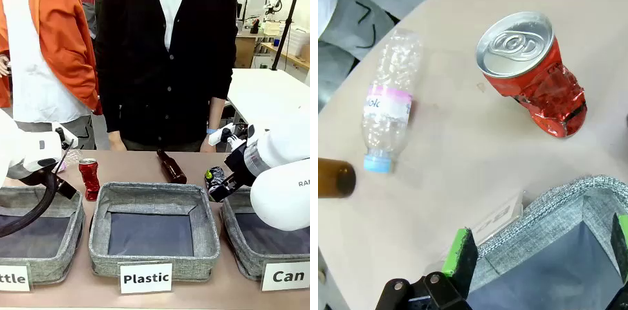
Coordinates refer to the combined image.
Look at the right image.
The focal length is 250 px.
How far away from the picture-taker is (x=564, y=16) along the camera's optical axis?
0.25 metres

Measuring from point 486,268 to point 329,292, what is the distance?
5.133 feet

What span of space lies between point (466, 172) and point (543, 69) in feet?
0.52

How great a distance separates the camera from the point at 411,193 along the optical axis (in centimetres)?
29.4

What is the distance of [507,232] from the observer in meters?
0.16

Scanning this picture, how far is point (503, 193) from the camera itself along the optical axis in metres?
0.25

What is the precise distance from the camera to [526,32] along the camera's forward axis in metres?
0.14

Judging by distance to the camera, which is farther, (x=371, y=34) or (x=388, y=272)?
(x=371, y=34)

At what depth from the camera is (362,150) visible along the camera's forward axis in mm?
334

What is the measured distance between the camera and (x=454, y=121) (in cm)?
28.4

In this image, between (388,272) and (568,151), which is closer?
(568,151)

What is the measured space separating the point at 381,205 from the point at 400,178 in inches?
1.90

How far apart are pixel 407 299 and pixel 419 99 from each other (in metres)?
0.26

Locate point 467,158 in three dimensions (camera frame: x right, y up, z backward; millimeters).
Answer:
(-6, -4, -272)

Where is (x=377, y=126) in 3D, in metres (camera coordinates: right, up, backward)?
(-0.107, 0.032, -0.268)

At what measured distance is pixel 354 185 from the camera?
0.33 metres

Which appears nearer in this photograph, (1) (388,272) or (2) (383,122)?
(2) (383,122)
